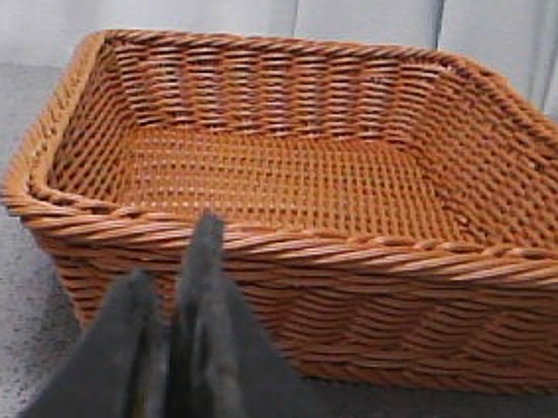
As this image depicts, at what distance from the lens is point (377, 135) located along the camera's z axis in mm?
622

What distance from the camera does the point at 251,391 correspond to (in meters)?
0.089

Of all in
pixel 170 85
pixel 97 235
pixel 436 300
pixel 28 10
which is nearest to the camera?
pixel 97 235

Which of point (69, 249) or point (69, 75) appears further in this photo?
point (69, 75)

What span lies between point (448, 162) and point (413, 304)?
0.241 m

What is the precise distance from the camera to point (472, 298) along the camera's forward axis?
315mm

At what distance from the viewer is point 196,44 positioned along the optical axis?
0.601 metres

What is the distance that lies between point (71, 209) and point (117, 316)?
196mm

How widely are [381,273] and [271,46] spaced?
13.04 inches

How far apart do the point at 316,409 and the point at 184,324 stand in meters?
0.024

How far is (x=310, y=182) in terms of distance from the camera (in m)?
0.530

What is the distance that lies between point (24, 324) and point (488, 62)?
0.529 metres

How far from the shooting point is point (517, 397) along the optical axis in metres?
0.365

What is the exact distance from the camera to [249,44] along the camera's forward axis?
1.988ft

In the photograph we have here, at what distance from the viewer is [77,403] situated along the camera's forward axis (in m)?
0.086

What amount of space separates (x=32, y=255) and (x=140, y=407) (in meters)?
0.345

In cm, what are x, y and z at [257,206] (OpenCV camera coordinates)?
(-1.1, -0.1, 48.3)

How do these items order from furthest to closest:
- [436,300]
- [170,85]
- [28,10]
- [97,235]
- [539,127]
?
[28,10], [170,85], [539,127], [436,300], [97,235]

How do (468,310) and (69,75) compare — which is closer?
(468,310)

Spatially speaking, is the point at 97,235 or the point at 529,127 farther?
the point at 529,127

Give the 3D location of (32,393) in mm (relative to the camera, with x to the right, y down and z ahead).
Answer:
(-82, 61, 322)

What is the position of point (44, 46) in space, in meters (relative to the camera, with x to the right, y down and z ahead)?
(-0.194, -0.134, 0.778)

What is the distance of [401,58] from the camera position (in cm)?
61.7
